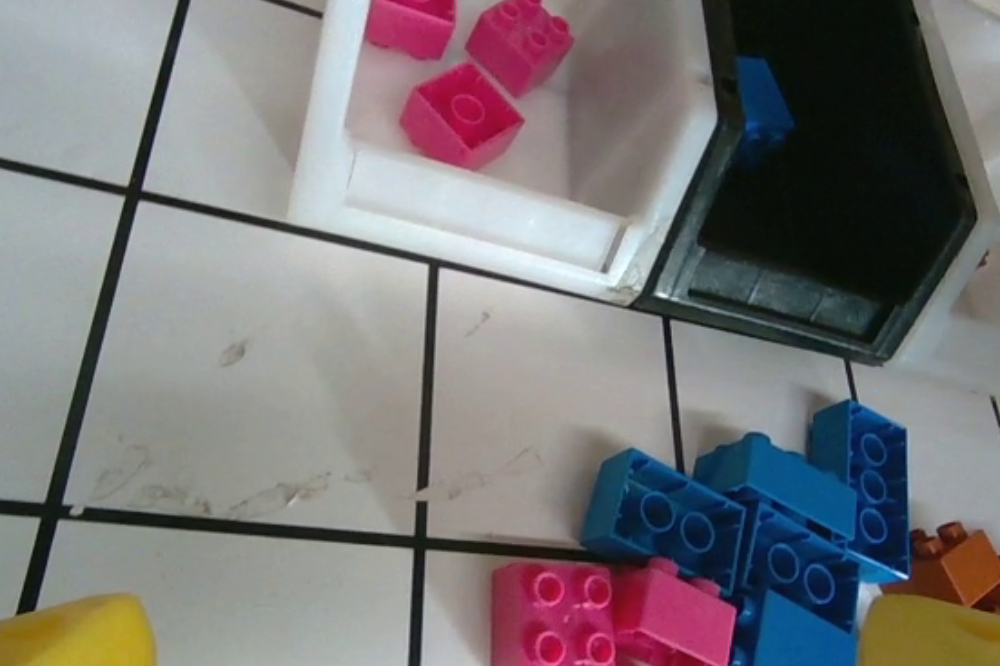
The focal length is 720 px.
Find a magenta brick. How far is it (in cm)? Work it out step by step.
Pixel: (519, 39)
Edge pixels: (489, 9), (552, 72)
Apparent size = √((552 - 489)² + (72 - 9)²) = 89 px
Physical size ≈ 3.6 cm
Distance from the camera = focal length × physical size / apparent size = 720 × 3.6 / 89 = 29.1 cm
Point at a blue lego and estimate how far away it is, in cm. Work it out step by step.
Pixel: (857, 445)
Edge pixels: (856, 403), (861, 575)
Apparent size = √((861 - 856)² + (575 - 403)²) = 172 px
Physical size ≈ 6.8 cm
Distance from the camera = focal length × physical size / apparent size = 720 × 6.8 / 172 = 28.5 cm
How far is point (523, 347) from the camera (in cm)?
26.1
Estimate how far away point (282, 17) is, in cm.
27.2
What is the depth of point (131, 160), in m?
0.23
